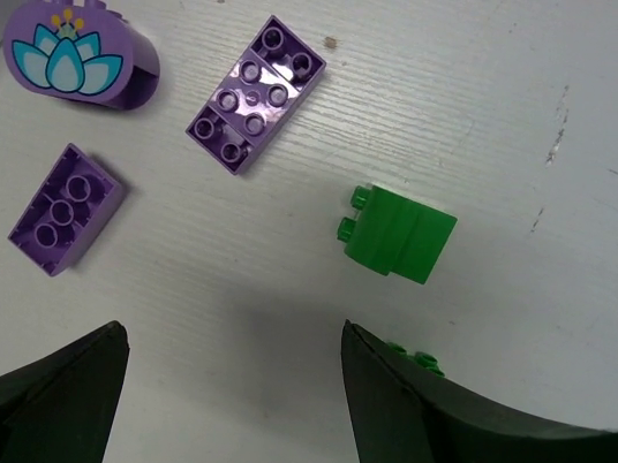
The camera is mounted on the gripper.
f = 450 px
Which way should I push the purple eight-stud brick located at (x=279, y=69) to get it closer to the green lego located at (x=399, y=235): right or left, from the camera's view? right
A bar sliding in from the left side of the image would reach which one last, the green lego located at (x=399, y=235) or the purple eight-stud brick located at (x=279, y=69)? the green lego
